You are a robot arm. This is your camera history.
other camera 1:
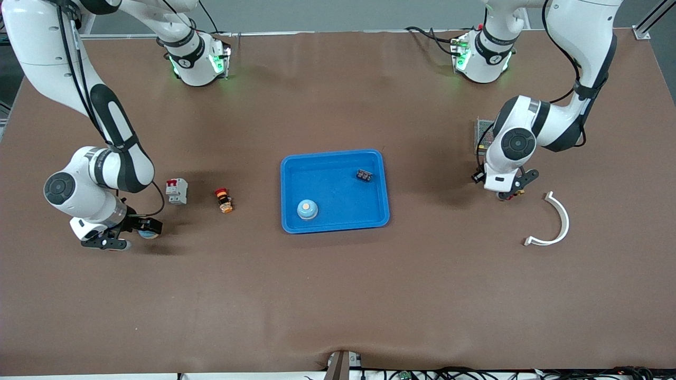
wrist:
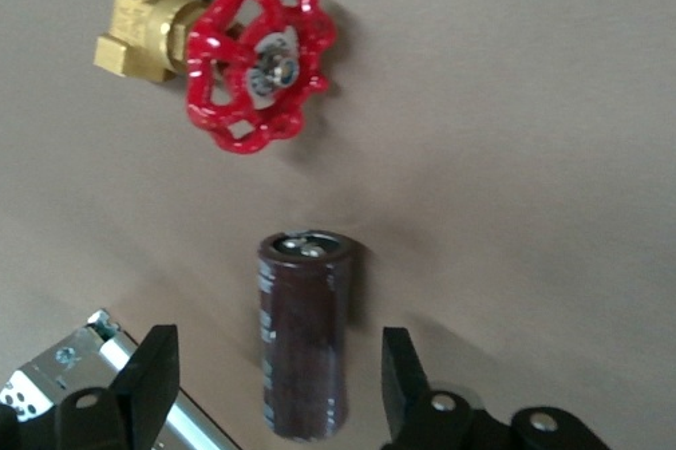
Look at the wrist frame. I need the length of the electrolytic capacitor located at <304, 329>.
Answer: At its longest, the electrolytic capacitor located at <304, 329> measures roughly 6.5 centimetres.
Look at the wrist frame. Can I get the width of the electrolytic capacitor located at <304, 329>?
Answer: Width-wise, the electrolytic capacitor located at <304, 329> comes in at 2.6 centimetres.
